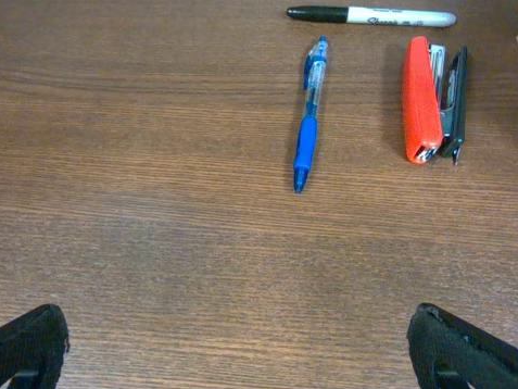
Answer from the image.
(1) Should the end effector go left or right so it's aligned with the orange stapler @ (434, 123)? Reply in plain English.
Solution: The side of the gripper that the orange stapler @ (434, 123) is on is the right.
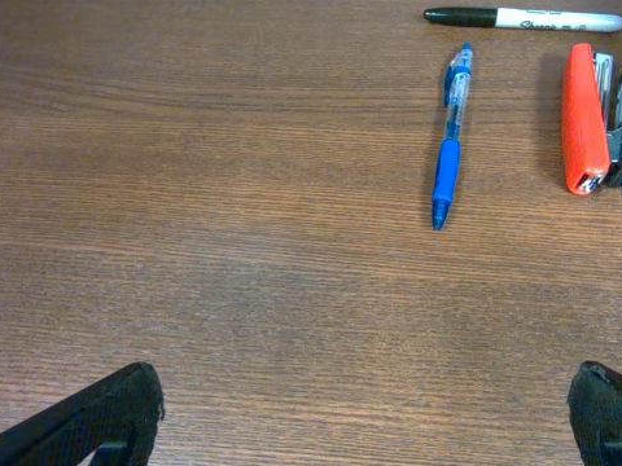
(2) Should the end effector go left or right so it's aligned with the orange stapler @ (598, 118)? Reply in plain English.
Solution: The side of the gripper that the orange stapler @ (598, 118) is on is the right.
